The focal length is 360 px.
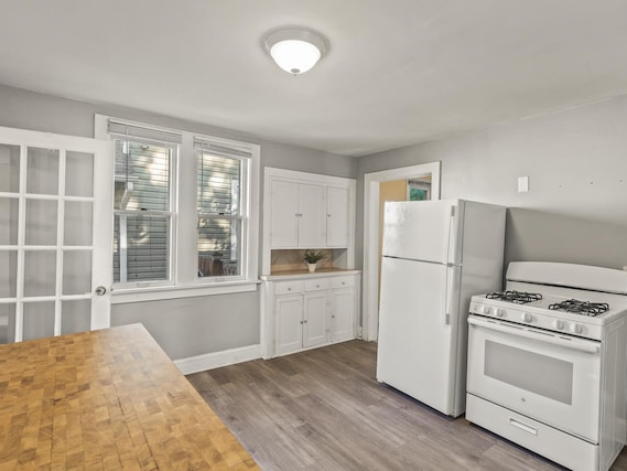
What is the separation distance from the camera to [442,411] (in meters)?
2.72

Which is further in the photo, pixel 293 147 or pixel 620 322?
pixel 293 147

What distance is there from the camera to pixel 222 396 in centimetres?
304

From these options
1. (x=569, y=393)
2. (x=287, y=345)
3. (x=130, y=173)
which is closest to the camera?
(x=569, y=393)

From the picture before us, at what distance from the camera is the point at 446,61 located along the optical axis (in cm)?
208

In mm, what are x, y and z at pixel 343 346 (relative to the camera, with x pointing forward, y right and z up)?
(4326, 360, -1328)

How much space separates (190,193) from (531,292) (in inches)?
120

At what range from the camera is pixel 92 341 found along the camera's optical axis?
69.5 inches

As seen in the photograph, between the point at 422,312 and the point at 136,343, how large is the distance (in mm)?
2078

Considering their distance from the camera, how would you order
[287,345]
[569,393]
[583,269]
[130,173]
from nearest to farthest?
[569,393] < [583,269] < [130,173] < [287,345]

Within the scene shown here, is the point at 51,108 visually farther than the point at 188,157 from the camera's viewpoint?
No

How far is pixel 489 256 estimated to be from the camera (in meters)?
2.92

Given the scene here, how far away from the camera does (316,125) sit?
11.1ft

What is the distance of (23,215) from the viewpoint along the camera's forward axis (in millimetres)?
2487

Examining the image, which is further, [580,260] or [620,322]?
[580,260]

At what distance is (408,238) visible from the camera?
305 cm

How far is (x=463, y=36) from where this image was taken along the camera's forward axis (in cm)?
182

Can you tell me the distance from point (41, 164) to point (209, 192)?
1.38 metres

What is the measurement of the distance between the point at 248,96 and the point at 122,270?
185 cm

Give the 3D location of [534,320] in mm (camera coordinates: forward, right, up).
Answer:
(2244, 1397, -535)

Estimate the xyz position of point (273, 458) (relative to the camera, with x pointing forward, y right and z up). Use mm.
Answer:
(2251, -242, -1373)

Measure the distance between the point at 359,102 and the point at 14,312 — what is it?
111 inches

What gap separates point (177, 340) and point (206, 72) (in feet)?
7.72
